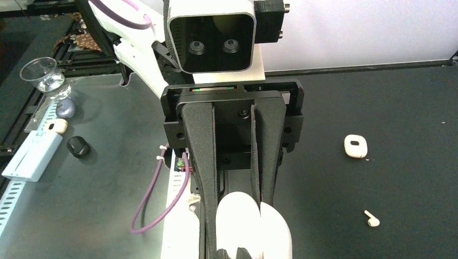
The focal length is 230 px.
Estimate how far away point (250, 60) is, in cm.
13.3
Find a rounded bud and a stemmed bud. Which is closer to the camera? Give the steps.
Rounded bud: at (355, 145), depth ≈ 51.0 cm
Stemmed bud: at (370, 219), depth ≈ 44.0 cm
Comparison: 44.0 < 51.0
Answer: stemmed bud
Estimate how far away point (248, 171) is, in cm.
51.3
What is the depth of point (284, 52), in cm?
66.7
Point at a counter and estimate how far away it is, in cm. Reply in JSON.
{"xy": [389, 97], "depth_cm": 60.3}
